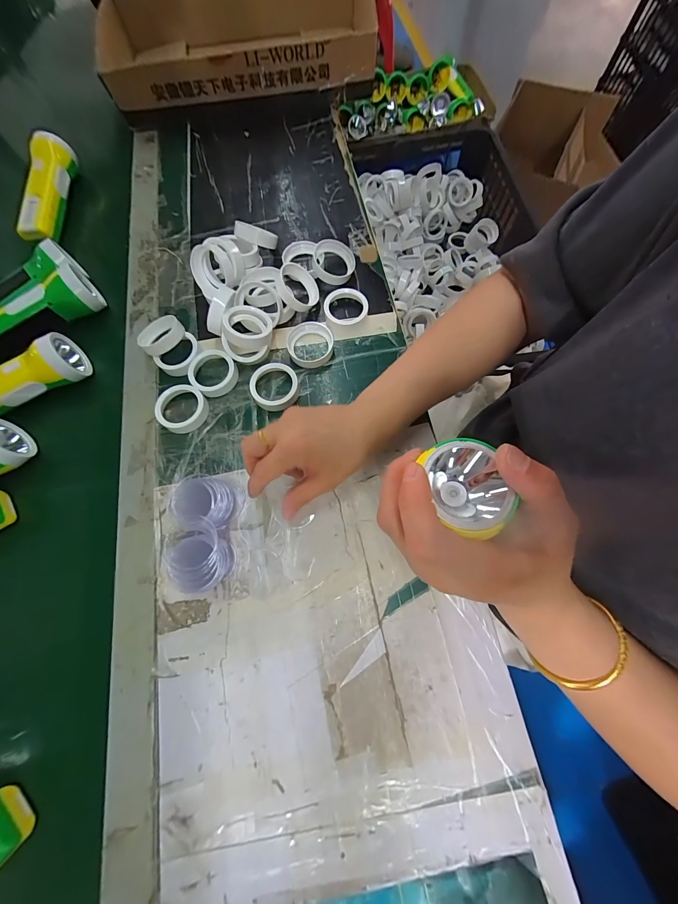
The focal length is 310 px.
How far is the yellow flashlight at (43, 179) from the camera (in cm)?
44.8
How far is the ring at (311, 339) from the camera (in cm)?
37.0
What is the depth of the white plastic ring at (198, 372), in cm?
35.4
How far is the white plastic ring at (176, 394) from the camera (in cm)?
34.8
